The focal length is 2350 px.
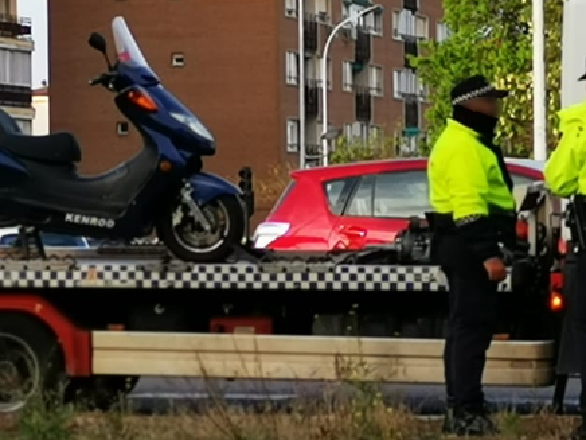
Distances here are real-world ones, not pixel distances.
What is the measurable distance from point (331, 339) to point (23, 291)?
1907 millimetres

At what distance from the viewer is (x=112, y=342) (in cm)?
1395

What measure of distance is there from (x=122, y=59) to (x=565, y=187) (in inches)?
144

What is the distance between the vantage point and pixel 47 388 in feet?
46.1

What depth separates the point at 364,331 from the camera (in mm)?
13758

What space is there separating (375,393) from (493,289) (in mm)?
831

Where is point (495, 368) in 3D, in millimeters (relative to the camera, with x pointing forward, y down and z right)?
(13330, 838, 1147)

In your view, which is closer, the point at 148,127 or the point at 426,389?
the point at 148,127

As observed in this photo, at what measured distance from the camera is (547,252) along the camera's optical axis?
1339cm

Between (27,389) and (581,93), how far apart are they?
3.79 meters

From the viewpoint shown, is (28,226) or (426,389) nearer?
(28,226)

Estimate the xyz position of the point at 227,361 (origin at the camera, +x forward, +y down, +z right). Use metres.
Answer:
(13.74, 0.83, -0.38)

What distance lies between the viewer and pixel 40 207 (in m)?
14.4

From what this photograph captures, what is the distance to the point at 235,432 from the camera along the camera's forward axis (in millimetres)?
11601

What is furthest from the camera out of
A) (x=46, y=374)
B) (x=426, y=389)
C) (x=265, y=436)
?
(x=426, y=389)

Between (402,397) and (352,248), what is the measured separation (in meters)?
1.20

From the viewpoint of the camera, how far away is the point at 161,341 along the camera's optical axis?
13.9 meters

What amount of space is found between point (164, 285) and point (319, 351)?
1024 millimetres

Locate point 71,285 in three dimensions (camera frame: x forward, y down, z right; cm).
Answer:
(1395, 39, -132)

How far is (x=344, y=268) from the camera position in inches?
538

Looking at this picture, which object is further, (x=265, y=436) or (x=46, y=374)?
(x=46, y=374)

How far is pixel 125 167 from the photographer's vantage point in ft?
47.8

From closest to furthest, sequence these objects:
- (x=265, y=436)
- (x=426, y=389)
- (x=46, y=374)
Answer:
(x=265, y=436) < (x=46, y=374) < (x=426, y=389)
